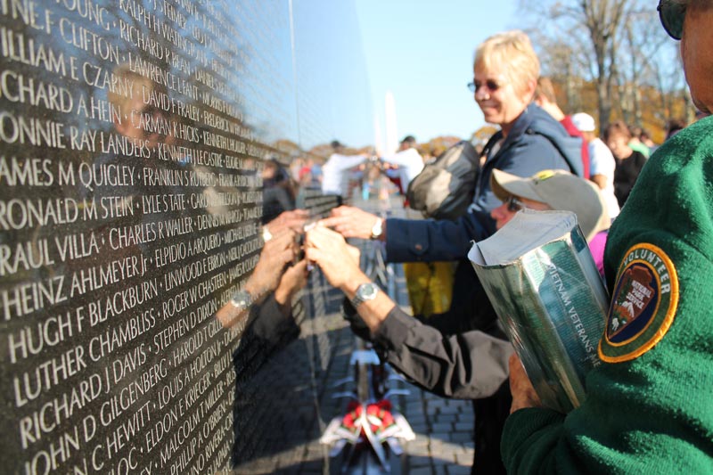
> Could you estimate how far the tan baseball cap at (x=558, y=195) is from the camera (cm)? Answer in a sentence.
The depth of the tan baseball cap at (x=558, y=195) is 211.3 cm.
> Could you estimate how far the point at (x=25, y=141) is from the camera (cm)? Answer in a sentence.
The depth of the point at (x=25, y=141) is 129.4 cm.
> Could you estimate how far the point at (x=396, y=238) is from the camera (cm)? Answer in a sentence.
The depth of the point at (x=396, y=238) is 264.3 cm.
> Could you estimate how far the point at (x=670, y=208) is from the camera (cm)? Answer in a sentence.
The depth of the point at (x=670, y=208) is 131.7 cm.
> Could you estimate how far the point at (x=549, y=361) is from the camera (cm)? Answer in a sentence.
The depth of the point at (x=549, y=361) is 151.5 cm.
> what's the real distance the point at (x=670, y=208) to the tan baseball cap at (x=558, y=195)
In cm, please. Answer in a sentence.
The direct distance between the point at (x=670, y=208) and the tan baseball cap at (x=558, y=195) works out to 79.8 cm.
